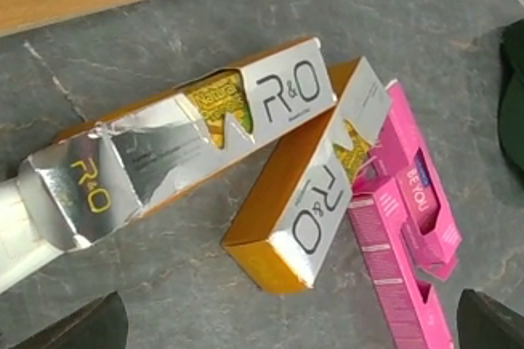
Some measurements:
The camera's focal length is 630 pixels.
Input: Straight-line distance, gripper fingertips to the hot pink box at x=378, y=213?
[a] 66.3 cm
[b] 132.1 cm
[c] 33.3 cm
[d] 263.0 cm
Output: c
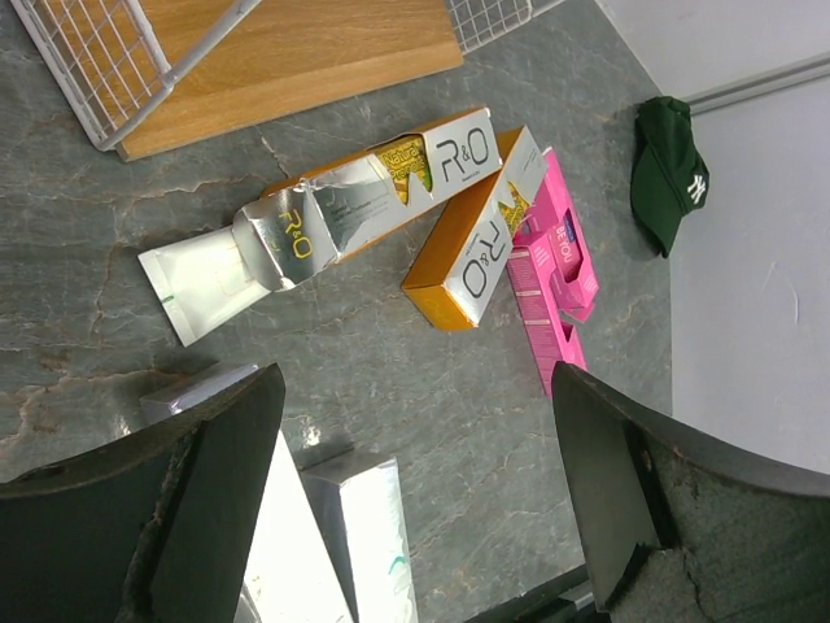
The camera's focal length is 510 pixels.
Input: Straight-line distance, gripper fingertips to the hot pink box at x=551, y=214?
[a] 17.8 cm
[b] 8.4 cm
[c] 79.1 cm
[d] 37.5 cm
Output: d
